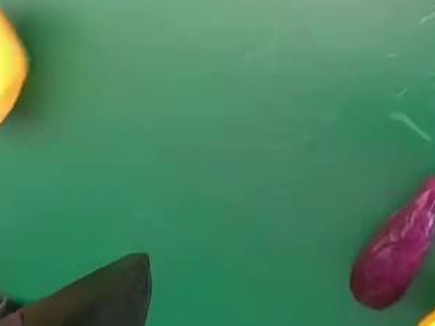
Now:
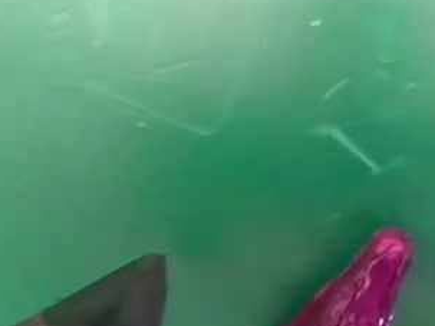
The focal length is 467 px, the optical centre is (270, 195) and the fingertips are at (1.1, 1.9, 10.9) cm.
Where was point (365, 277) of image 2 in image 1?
[420, 203]
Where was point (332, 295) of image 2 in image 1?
[399, 215]
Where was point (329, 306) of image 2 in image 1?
[397, 221]
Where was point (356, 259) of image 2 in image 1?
[416, 193]
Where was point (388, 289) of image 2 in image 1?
[434, 210]
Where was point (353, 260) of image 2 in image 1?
[414, 194]
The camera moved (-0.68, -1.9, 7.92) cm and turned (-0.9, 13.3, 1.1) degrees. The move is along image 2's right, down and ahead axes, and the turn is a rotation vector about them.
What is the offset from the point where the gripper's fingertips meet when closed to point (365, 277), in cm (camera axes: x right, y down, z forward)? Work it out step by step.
In image 1: (420, 203)
Lens distortion: small
Corrected for the turn = (420, 203) rotated by (0.9, -13.3, -1.1) degrees = (307, 194)
Parallax in y = 194 − 277 = -83 px
Pixels from centre = 194 − 195 = -1 px
Depth = (focal length × move down − pixels from centre × move ahead) ÷ parallax = (467 × (-1.9) − (-1) × 7.92) ÷ (-83) = (-887.3 − (-7.92)) ÷ (-83) = -879.38 ÷ (-83) = 10.6 cm
Right of the camera = (x − centre x) × depth ÷ focal length = (365 − 270) × 10.6 ÷ 467 = 2.2 cm
Down from the camera = (y − centre y) × depth ÷ focal length = (277 − 195) × 10.6 ÷ 467 = 1.9 cm
From the fingertips = (right, down, depth) − fingertips = (2.2, 1.9, 10.6) − (1.1, 1.9, 10.9) = (1.1, 0.0, -0.3) cm
Between the fingers? yes
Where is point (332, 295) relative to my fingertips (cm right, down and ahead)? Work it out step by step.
In image 1: (399, 215)
Lens distortion: small
Corrected for the turn = (399, 215) rotated by (0.9, -13.3, -1.1) degrees = (288, 206)
Parallax in y = 206 − 295 = -89 px
Pixels from centre = 206 − 195 = 11 px
Depth = (focal length × move down − pixels from centre × move ahead) ÷ parallax = (467 × (-1.9) − 11 × 7.92) ÷ (-89) = (-887.3 − 87.12) ÷ (-89) = -974.42 ÷ (-89) = 10.9 cm
Right of the camera = (x − centre x) × depth ÷ focal length = (332 − 270) × 10.9 ÷ 467 = 1.4 cm
Down from the camera = (y − centre y) × depth ÷ focal length = (295 − 195) × 10.9 ÷ 467 = 2.3 cm
From the fingertips = (right, down, depth) − fingertips = (1.4, 2.3, 10.9) − (1.1, 1.9, 10.9) = (0.3, 0.4, 0.0) cm
Between the fingers? yes
